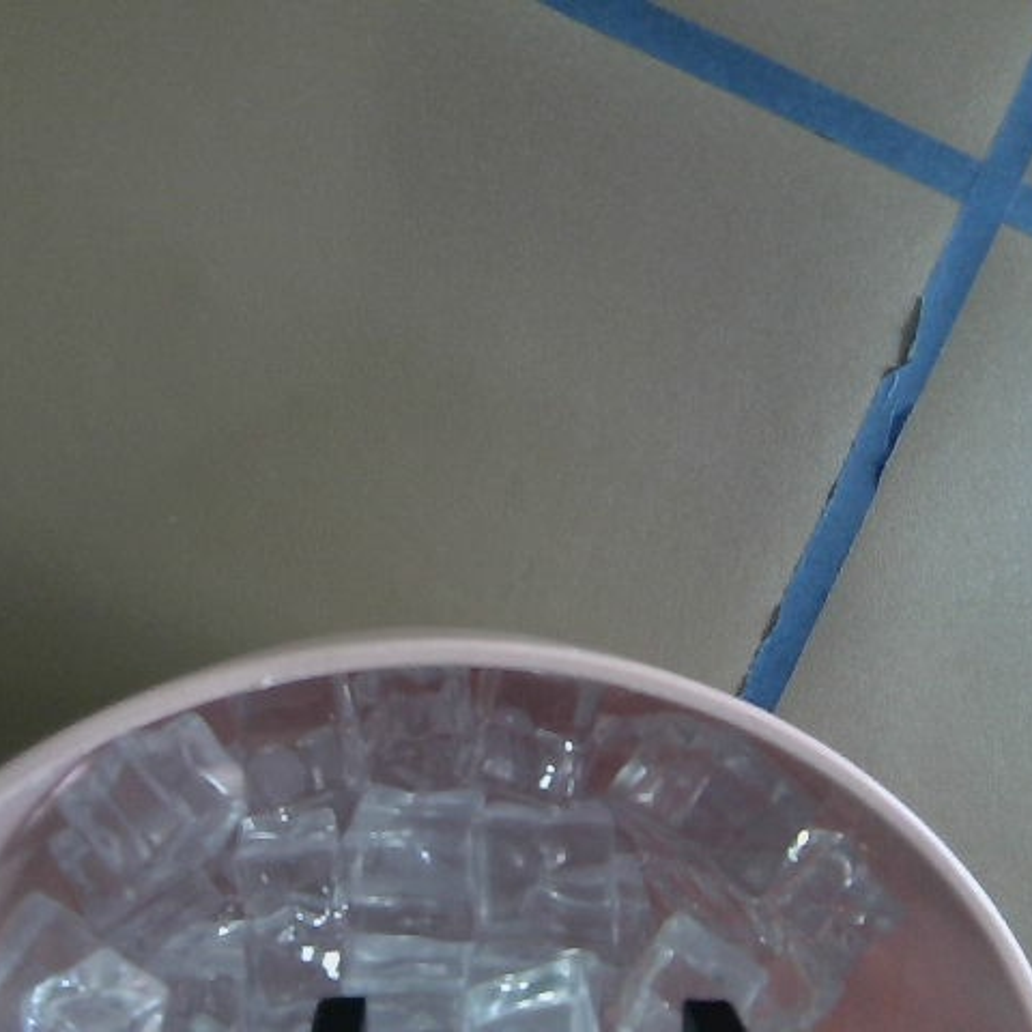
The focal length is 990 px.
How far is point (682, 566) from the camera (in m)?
0.236
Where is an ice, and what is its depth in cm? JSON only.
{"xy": [104, 994], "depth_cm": 17.8}
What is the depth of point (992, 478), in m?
0.238
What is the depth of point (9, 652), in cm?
22.8
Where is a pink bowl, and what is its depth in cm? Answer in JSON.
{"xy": [949, 972], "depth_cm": 16.0}
